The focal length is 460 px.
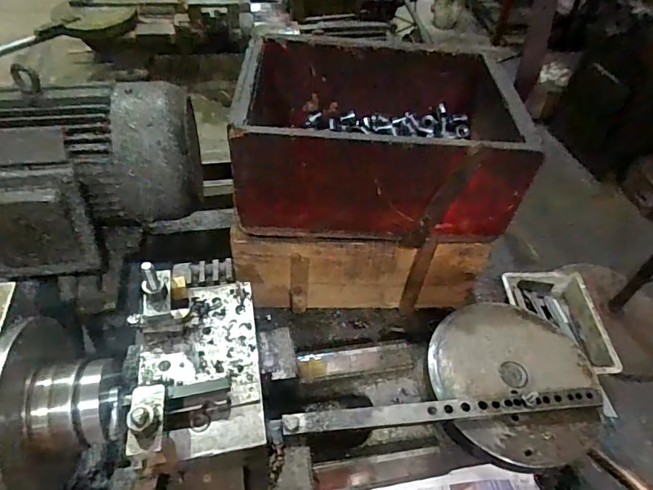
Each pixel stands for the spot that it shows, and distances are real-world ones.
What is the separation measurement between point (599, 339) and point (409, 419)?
1.237ft

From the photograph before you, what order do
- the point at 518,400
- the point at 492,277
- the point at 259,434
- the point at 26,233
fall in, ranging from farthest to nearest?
the point at 492,277
the point at 26,233
the point at 518,400
the point at 259,434

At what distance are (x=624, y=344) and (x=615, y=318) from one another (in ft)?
0.307

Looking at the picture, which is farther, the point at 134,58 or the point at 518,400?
the point at 134,58

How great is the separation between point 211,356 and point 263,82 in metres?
0.397

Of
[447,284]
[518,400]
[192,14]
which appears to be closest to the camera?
[518,400]

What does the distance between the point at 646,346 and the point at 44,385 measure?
176.0cm

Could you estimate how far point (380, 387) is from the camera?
54.2 cm

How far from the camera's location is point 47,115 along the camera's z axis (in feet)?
1.835

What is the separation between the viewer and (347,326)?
0.709m

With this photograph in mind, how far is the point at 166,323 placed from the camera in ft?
1.493

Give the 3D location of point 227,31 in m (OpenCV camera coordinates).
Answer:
(-0.220, -0.474, 1.018)

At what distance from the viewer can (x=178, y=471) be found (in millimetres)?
411

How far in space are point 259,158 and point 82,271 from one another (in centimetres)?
27.8

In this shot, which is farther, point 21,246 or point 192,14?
point 192,14

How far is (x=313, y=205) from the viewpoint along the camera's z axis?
1.840ft

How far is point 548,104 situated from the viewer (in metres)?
2.474

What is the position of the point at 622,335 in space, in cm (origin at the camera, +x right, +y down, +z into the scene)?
(103.9, 31.8, 161.1)

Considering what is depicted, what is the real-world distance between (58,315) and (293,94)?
46.0 cm

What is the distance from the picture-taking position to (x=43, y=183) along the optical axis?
1.698ft

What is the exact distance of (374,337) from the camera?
700mm

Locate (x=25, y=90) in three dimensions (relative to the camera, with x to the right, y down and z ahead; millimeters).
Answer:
(-367, -189, 560)

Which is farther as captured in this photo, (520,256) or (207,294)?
(520,256)
